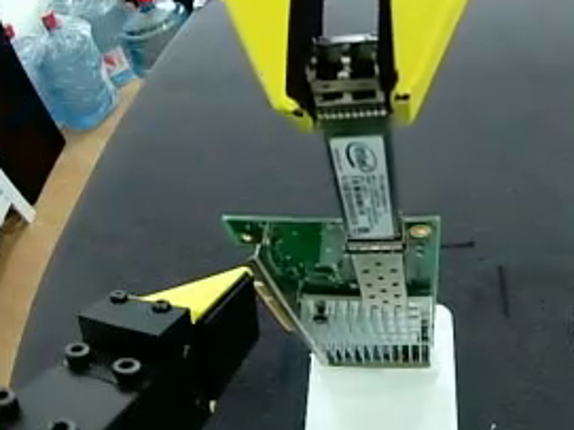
The upright green board @ (x=263, y=244) appears at a camera distance of 6 inches.
From the viewpoint of this photo, the point at (x=62, y=335) is 12 inches away.
Measured from the camera, the point at (x=132, y=18) is 57 inches away.
distance from the upright green board @ (x=263, y=244) to the point at (x=342, y=102) is roughly 3 inches
Looking at the point at (x=227, y=134) and the point at (x=403, y=24), the camera sits closer to the point at (x=403, y=24).
Relative to the camera, the point at (x=428, y=401) sits at a depth of 9 inches.
